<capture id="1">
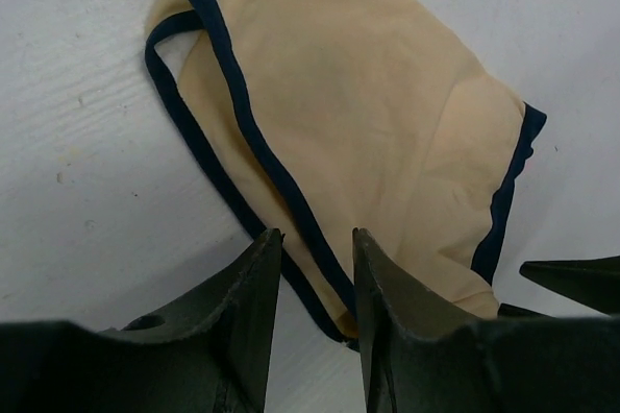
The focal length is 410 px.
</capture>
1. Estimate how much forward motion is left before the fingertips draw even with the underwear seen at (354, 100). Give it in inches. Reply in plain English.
The underwear seen at (354, 100) is 2.8 in ahead.
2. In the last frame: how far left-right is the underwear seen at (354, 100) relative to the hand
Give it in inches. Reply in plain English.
Probably 0.6 in right.
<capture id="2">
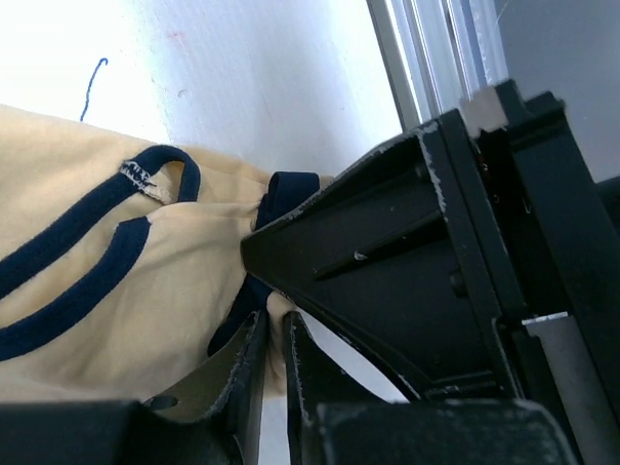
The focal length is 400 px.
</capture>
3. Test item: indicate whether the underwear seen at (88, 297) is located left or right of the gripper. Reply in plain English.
Should be left.
